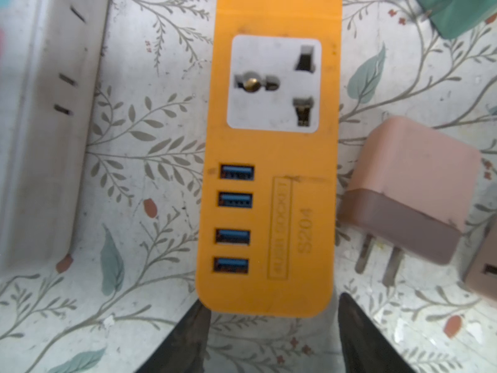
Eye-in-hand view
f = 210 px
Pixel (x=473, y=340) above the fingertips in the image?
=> no
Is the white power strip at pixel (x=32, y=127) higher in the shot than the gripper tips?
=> yes
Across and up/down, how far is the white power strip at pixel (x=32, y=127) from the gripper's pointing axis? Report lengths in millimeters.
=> left by 95 and up by 70
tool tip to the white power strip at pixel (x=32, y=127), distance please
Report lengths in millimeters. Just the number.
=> 120
